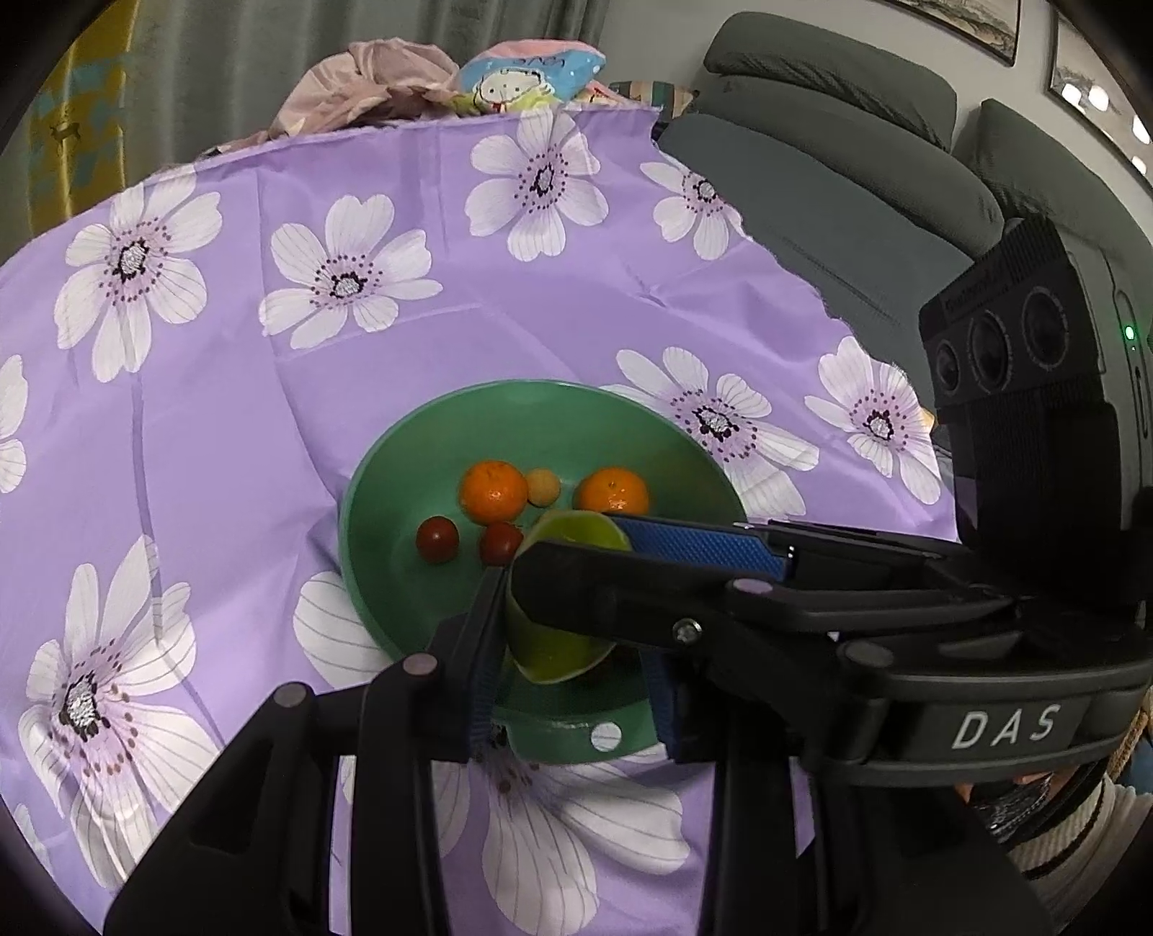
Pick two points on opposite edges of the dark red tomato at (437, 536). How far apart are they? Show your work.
True size ~ 2.8 cm
Opposite edges: (437, 516), (437, 564)
Apparent size = 564 - 516 = 48 px
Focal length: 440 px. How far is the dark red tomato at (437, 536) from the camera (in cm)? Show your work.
Distance from the camera = focal length * true size / apparent size = 440 * 2.8 / 48 = 25.7 cm
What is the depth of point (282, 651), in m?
0.183
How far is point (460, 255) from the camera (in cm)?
54.8
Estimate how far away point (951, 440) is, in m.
0.104
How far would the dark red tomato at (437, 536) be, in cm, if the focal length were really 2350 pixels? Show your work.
Distance from the camera = focal length * true size / apparent size = 2350 * 2.8 / 48 = 137.1 cm
